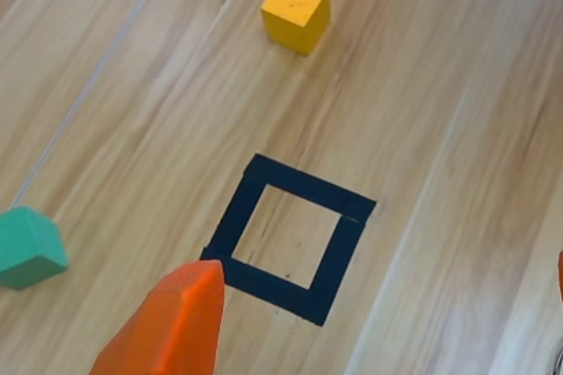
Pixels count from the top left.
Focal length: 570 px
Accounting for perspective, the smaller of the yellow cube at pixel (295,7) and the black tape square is the yellow cube.
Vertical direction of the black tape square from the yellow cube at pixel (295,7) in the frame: down
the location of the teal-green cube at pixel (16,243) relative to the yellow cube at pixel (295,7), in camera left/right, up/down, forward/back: 184mm to the left, 180mm down and 50mm back
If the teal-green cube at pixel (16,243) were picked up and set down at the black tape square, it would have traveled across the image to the right.
